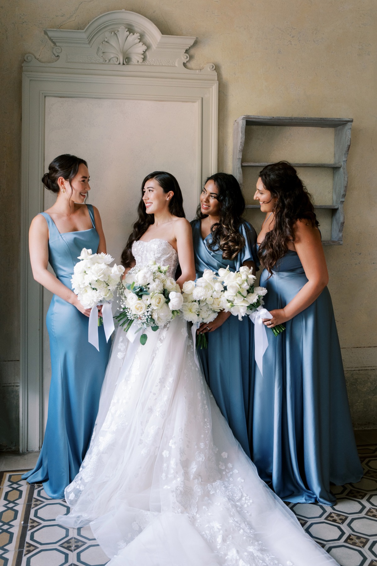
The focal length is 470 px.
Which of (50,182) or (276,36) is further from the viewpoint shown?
(276,36)

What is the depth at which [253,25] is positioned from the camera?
3.63m

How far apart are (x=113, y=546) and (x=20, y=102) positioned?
300cm

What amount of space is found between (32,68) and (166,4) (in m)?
1.12

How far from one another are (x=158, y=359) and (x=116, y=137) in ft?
5.75

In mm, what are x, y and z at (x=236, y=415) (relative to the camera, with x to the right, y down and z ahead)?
(314, 865, 3039)

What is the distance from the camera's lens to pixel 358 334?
13.2 ft

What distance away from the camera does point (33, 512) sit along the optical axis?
2.71 m

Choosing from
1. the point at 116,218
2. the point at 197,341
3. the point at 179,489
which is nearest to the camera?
the point at 179,489

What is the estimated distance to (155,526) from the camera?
232 centimetres

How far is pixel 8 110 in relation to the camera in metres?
3.43

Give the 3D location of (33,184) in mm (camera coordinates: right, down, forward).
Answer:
(-1136, -720, 3418)

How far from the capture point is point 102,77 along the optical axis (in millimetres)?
3447

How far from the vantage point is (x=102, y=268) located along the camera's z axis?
103 inches

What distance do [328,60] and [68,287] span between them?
274cm

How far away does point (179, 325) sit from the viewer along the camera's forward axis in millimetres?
2832

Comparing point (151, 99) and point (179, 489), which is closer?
point (179, 489)

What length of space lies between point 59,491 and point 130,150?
2.41 metres

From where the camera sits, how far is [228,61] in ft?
11.9

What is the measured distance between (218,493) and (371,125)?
3096 mm

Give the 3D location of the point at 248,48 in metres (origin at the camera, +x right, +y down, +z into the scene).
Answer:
(0.46, -1.83, 3.64)

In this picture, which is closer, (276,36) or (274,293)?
(274,293)

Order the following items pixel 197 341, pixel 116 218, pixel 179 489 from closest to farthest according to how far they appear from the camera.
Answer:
pixel 179 489 < pixel 197 341 < pixel 116 218
